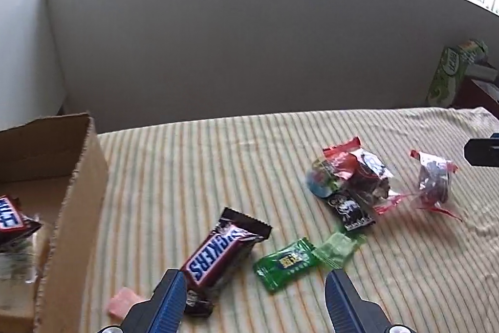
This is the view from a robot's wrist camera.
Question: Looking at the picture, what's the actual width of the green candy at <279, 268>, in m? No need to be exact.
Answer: 0.02

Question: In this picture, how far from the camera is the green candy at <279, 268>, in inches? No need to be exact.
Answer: 8

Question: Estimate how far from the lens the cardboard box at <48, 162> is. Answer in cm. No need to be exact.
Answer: 24

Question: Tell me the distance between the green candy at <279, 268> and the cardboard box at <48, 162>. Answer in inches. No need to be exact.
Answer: 9

